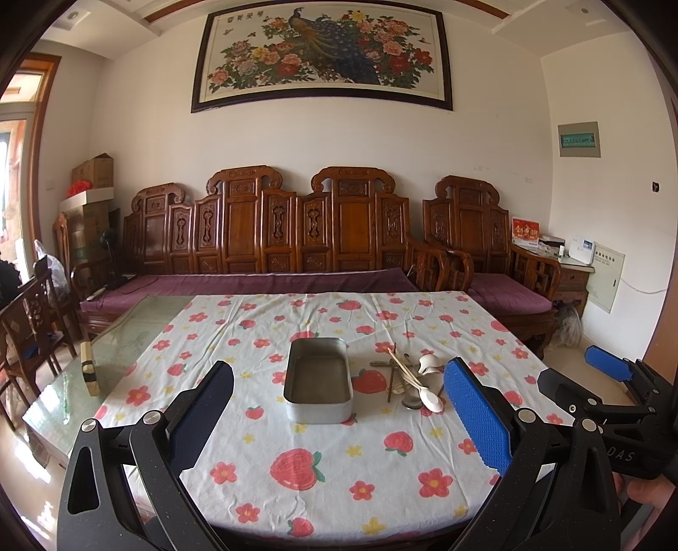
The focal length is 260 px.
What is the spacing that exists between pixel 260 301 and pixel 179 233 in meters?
1.108

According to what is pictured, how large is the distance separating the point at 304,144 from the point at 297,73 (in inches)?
20.96

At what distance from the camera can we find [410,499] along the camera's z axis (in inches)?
10.59

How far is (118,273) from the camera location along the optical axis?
1403 millimetres

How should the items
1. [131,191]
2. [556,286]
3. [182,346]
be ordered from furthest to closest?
1. [131,191]
2. [556,286]
3. [182,346]

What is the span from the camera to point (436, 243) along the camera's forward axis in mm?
1488

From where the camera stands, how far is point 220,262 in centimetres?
155.5

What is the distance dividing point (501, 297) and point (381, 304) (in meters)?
0.723

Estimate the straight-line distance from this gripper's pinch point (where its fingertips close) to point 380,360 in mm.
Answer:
494

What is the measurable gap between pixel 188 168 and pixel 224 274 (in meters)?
0.823

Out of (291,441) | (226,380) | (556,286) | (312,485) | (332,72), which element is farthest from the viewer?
(332,72)

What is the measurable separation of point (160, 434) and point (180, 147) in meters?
1.997

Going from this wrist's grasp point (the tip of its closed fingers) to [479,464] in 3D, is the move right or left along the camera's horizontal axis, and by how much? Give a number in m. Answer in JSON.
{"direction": "right", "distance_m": 0.230}

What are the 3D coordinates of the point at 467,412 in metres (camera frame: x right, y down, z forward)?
(0.052, 0.050, 0.086)

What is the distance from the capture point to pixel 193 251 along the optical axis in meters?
1.535

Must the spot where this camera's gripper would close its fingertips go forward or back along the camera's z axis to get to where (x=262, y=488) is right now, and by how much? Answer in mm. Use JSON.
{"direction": "forward", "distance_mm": 156}

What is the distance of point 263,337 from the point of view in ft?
2.230

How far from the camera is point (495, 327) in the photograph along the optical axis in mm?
718

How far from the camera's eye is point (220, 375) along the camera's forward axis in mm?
100

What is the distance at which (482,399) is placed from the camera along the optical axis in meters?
0.078

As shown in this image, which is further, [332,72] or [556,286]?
[332,72]

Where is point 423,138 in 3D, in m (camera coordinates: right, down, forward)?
(0.565, -0.994, 1.460)

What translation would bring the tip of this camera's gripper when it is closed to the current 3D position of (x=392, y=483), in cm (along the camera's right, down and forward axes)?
(7.9, 25.3, 16.9)

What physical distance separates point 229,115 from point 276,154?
0.468m

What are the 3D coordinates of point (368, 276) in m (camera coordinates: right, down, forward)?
(0.167, -0.065, 1.472)

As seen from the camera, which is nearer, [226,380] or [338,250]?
[226,380]

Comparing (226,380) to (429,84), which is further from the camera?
(429,84)
